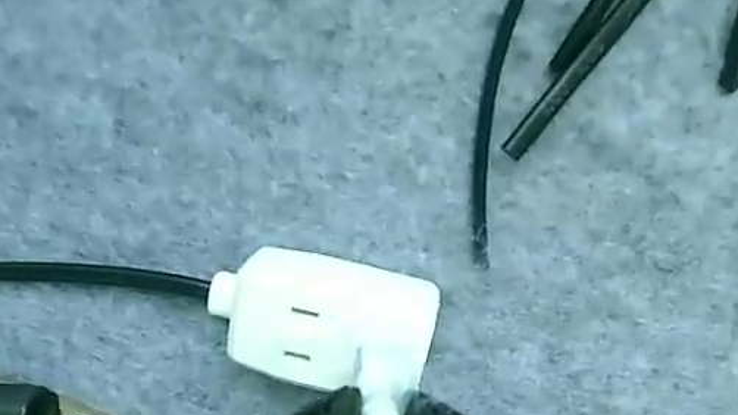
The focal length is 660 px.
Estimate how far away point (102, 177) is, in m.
0.170
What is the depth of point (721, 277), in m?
0.169
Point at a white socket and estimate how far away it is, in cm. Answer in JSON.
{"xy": [327, 318], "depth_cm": 16.2}
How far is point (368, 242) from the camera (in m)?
0.172
